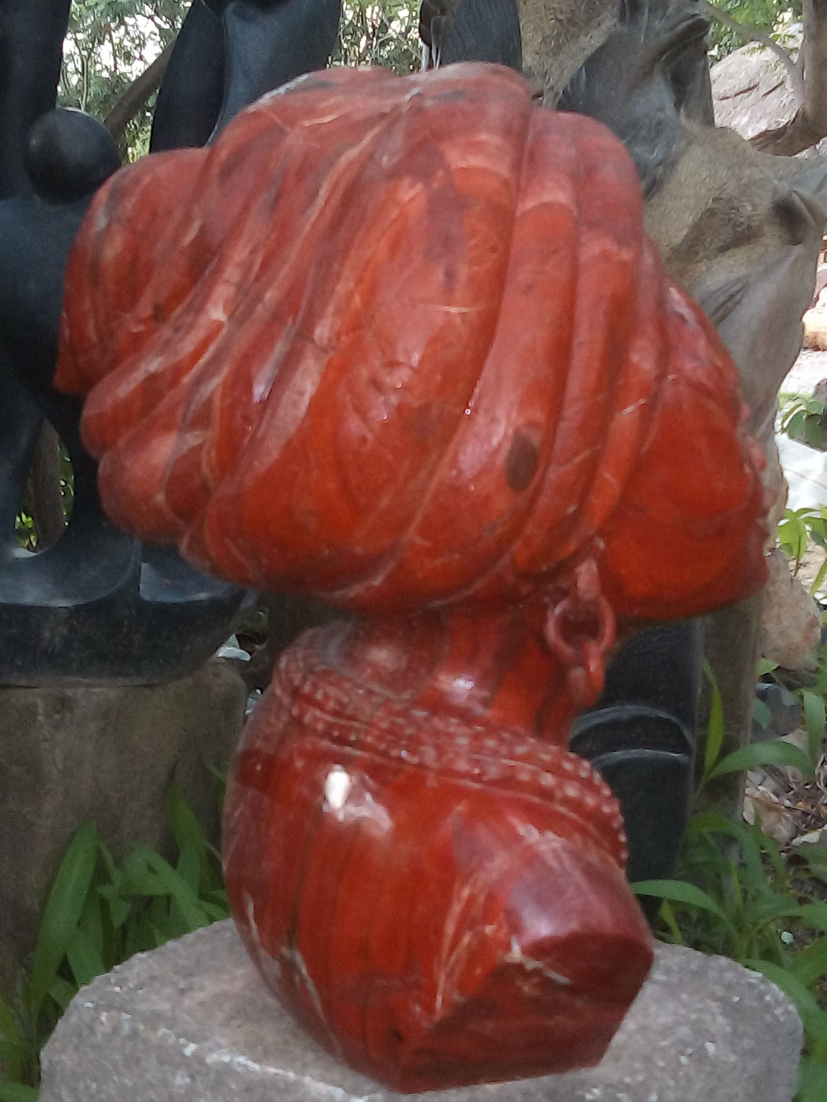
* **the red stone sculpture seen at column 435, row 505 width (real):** 0.34 m
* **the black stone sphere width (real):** 0.07 m
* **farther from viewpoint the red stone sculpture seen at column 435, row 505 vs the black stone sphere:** The black stone sphere
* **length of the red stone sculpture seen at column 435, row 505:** 0.54 m
